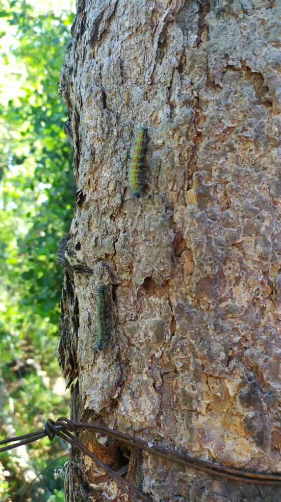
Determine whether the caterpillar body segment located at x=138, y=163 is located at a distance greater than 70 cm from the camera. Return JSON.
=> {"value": false}
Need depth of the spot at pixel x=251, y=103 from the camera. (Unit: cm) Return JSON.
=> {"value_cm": 39.4}
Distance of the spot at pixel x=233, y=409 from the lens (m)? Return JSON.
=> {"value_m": 0.379}
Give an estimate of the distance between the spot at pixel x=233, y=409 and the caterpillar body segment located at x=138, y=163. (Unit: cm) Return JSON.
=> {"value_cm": 19.0}
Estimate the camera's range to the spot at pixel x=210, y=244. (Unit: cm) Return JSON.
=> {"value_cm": 38.9}
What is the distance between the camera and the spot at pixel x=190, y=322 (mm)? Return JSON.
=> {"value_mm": 393}
